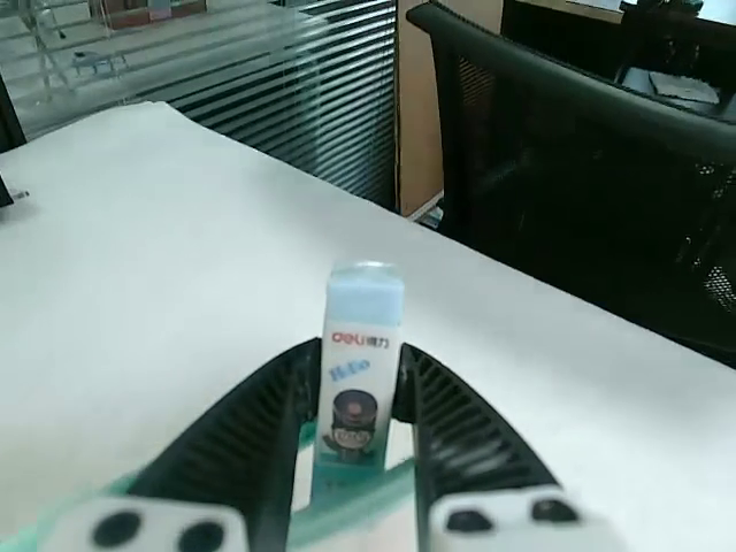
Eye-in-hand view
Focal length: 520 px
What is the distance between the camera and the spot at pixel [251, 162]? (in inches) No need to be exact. 21 inches
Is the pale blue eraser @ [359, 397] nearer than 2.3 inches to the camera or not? no
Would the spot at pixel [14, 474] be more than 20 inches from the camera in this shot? no
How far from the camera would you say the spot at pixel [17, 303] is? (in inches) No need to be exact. 15 inches
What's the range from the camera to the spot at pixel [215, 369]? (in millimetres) 361 millimetres
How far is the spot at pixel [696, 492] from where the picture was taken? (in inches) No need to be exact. 13 inches
